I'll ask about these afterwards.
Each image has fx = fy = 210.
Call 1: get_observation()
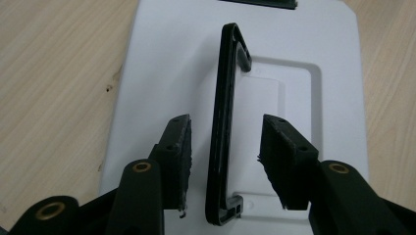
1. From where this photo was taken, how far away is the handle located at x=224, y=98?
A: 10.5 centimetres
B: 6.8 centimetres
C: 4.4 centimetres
A
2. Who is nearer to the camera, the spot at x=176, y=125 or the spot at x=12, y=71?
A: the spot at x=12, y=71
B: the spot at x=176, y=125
B
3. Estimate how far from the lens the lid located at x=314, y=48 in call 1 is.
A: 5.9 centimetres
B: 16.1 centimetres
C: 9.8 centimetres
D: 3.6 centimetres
B
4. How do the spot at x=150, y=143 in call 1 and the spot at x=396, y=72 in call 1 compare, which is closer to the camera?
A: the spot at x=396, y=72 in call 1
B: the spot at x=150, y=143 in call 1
B
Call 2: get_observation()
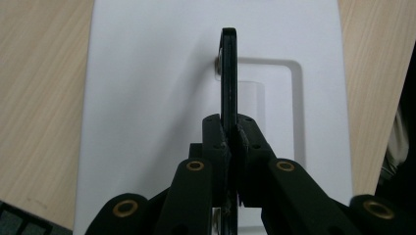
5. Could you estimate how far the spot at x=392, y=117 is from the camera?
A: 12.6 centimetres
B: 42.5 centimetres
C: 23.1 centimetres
C
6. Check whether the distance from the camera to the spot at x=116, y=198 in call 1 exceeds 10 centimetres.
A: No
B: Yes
A
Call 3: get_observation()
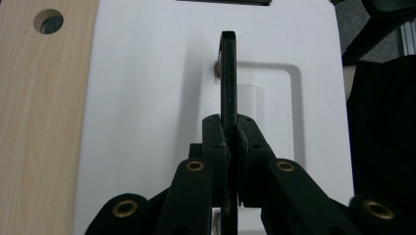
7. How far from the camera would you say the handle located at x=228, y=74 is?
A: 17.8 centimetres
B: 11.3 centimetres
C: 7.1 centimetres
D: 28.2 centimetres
B
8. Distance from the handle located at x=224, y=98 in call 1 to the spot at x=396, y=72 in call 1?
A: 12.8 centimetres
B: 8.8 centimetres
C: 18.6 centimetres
C
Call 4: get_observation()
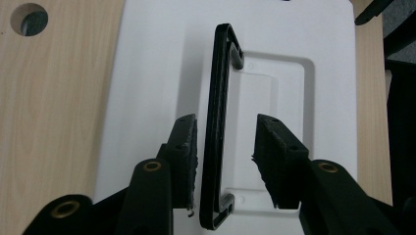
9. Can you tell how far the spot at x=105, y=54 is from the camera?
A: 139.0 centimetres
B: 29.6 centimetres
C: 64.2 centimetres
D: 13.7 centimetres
B
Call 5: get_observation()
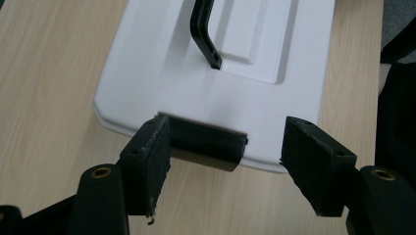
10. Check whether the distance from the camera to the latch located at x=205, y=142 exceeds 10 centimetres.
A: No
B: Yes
B
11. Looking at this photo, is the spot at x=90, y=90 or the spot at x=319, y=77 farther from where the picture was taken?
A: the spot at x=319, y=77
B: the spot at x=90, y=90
B
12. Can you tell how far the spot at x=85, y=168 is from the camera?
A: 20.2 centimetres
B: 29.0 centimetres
B
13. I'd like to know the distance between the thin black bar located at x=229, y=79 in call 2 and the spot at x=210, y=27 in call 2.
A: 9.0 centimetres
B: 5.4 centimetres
A
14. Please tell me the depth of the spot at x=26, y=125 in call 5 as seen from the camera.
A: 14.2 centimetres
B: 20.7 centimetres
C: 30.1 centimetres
C
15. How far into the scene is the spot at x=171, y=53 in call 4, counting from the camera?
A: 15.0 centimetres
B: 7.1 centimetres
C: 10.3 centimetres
A
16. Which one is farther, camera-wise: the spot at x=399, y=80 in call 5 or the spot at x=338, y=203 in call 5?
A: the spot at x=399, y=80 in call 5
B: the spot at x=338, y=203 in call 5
A
